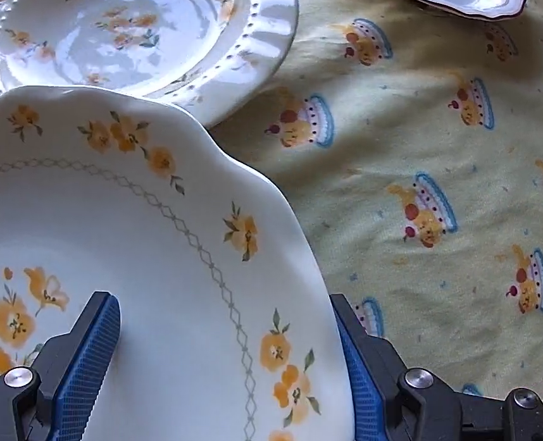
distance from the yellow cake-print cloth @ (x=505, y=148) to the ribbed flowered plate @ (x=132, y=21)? 25.1 centimeters
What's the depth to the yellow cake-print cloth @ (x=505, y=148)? 21.3 centimeters
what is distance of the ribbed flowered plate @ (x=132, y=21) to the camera 21.3 centimeters
